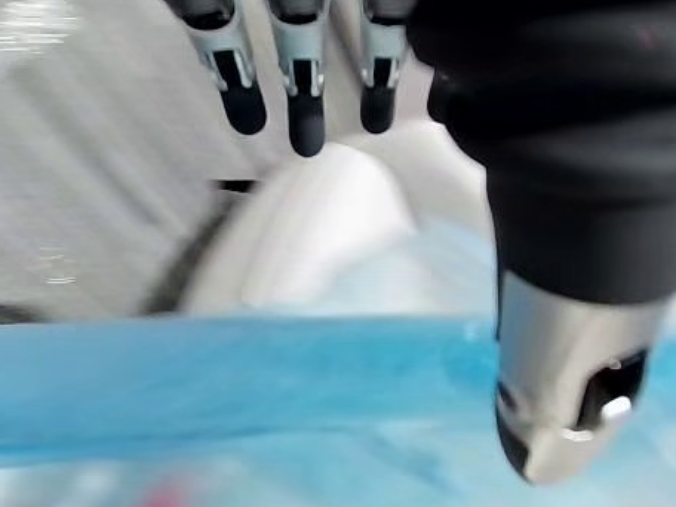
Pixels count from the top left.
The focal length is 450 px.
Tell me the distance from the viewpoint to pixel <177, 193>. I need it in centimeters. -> 90.6 cm
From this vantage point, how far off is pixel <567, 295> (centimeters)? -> 6.0 cm
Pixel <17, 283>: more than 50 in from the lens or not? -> Nope
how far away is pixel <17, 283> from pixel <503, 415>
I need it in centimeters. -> 71.7 cm
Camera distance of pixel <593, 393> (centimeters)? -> 7.2 cm
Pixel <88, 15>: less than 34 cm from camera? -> Nope
